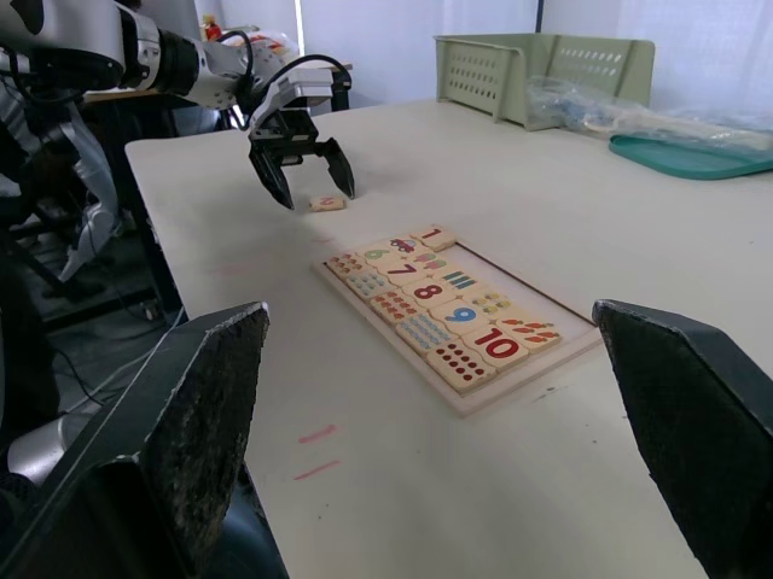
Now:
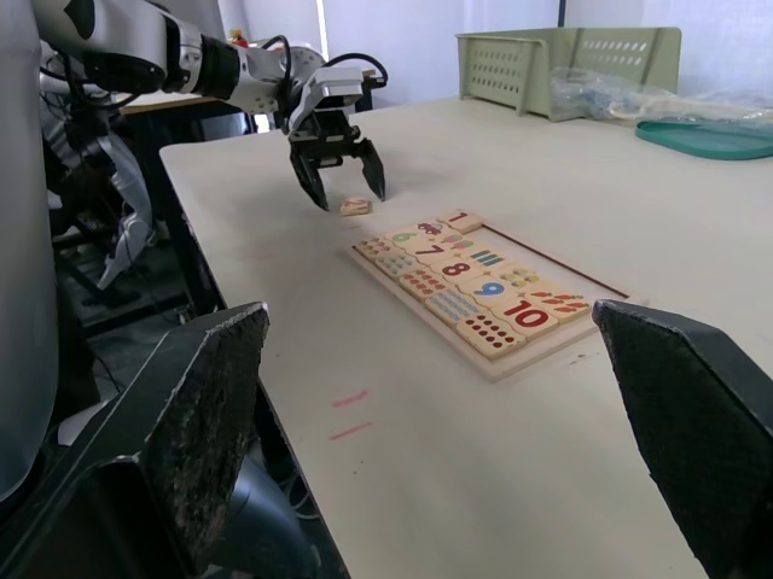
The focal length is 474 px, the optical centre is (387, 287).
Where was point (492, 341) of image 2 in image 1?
[462, 374]
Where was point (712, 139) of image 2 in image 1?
[681, 157]
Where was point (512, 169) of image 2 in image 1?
[487, 181]
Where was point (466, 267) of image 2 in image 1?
[438, 289]
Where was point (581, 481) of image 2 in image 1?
[548, 530]
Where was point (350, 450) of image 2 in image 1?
[315, 493]
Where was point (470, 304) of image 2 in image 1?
[441, 331]
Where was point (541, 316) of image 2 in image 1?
[512, 346]
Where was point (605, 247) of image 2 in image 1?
[577, 271]
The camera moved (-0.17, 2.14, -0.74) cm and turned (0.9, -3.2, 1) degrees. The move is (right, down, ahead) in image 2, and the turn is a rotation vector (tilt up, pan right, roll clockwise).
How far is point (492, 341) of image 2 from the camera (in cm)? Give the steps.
Same point in image 1: (462, 374)
Lens distortion: small
Without the rotation = (462, 374) rotated by (-0.9, 3.2, -1) degrees = (491, 381)
Parallax in y = 381 - 341 = 40 px
Pixels from centre = 381 - 287 = 94 px
Depth = (focal length * move down - pixels from centre * move ahead) / parallax = (474 * 2.14 - 94 * (-0.74)) / 40 = (1014.36 - (-69.56)) / 40 = 1083.92 / 40 = 27.1 cm
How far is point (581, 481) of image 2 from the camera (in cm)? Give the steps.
Same point in image 1: (548, 530)
Lens distortion: small
Without the rotation = (548, 530) rotated by (-0.9, 3.2, -1) degrees = (584, 542)
Parallax in y = 542 - 481 = 61 px
Pixels from centre = 542 - 287 = 255 px
Depth = (focal length * move down - pixels from centre * move ahead) / parallax = (474 * 2.14 - 255 * (-0.74)) / 61 = (1014.36 - (-188.7)) / 61 = 1203.06 / 61 = 19.7 cm
